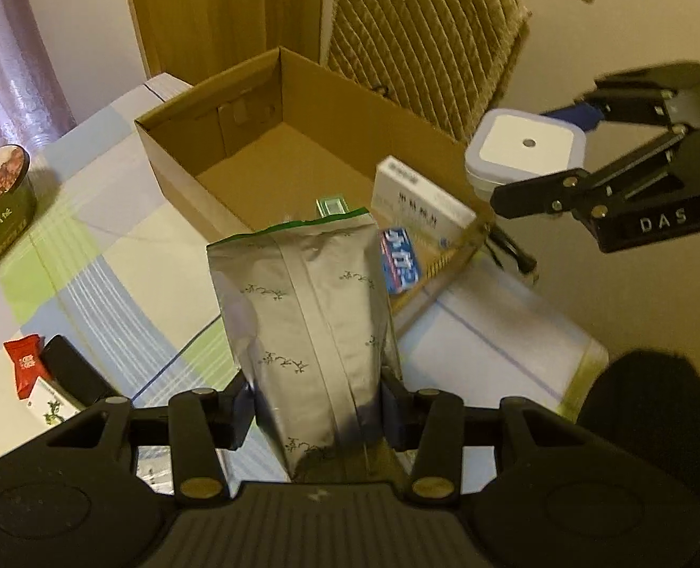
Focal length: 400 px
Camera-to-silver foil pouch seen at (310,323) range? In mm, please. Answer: Around 121 mm
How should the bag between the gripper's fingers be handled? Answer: Hold it gently but firmly so that it doesn't slip, without squeezing hard enough to burst it.
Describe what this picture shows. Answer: A black gripper holds a pale bag with a green plant pattern in front of an open cardboard box on a table with a checked cloth, while another gripper at the right holds a small white object.
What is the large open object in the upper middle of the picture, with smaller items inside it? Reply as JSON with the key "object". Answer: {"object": "cardboard box"}
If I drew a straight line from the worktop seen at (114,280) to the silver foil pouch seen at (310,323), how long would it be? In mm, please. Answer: Around 378 mm
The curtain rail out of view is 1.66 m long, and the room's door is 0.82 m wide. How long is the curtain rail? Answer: The curtain rail is 1.66 m long.
